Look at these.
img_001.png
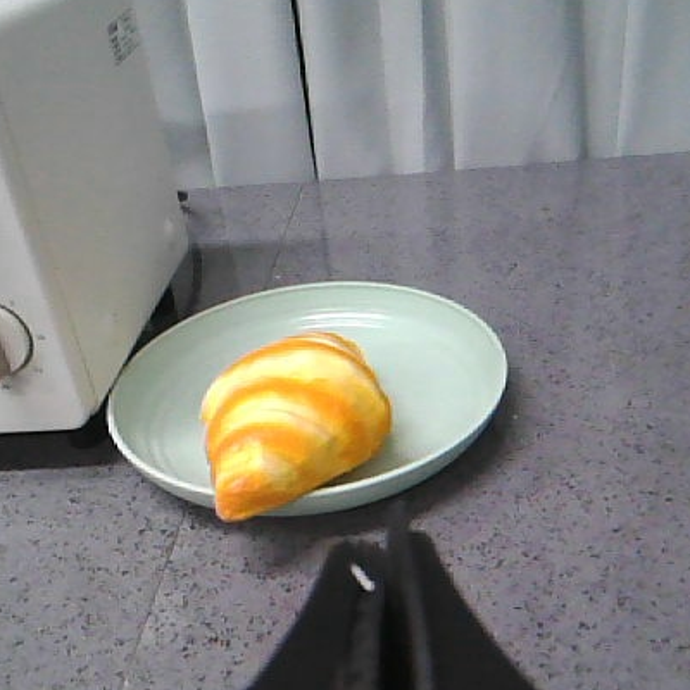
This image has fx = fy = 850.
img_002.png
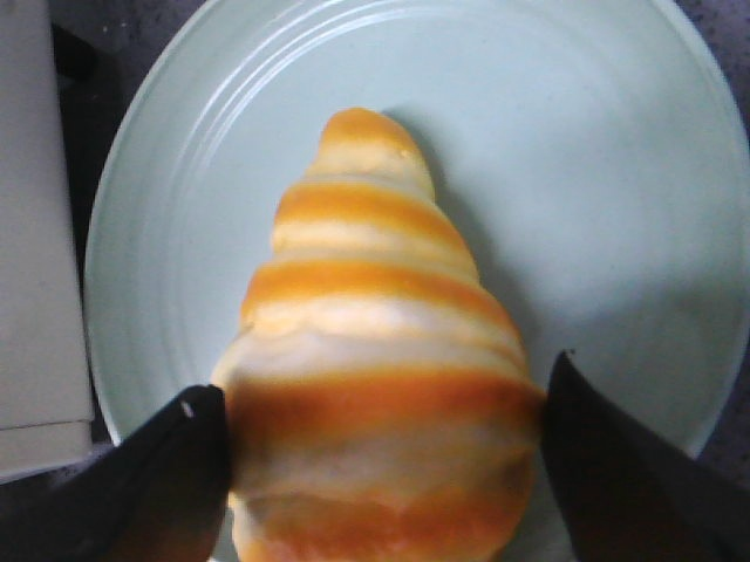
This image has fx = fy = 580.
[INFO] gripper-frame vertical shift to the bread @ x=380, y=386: 1 cm up.
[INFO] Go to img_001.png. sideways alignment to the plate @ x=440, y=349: 3 cm right.
